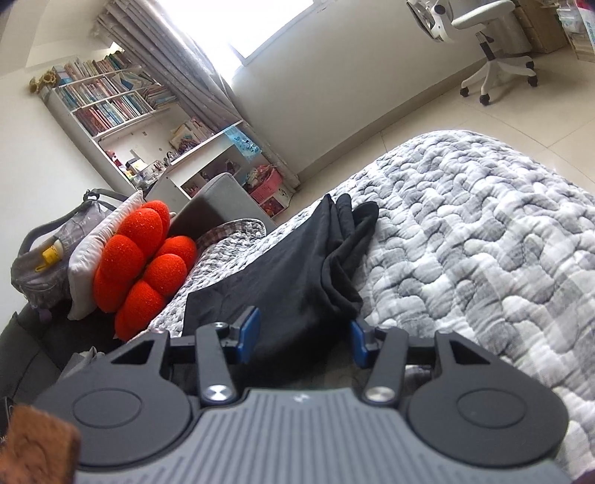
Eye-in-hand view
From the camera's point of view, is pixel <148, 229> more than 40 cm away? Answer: Yep.
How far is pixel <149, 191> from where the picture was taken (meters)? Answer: Approximately 1.356 m.
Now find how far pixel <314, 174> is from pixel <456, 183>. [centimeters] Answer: I get 214.6 cm.
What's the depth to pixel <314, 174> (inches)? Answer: Somewhere near 89.1 in.
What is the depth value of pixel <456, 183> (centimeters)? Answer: I'd estimate 19.0 cm.
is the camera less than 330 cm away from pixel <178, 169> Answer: Yep.
